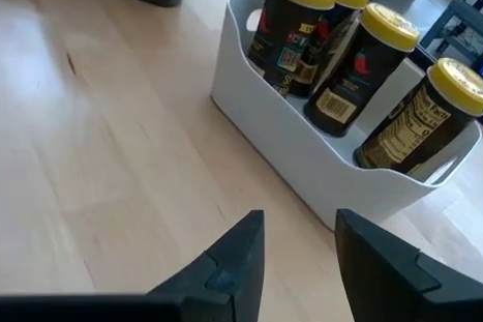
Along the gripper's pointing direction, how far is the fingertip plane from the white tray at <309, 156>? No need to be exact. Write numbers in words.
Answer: One hundred twenty-five millimetres
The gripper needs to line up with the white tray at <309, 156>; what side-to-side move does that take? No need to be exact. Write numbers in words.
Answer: Right: fifteen millimetres
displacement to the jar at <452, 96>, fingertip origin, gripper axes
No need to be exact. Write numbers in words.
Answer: Right: one hundred ten millimetres; up: twenty-one millimetres; forward: one hundred thirty-two millimetres
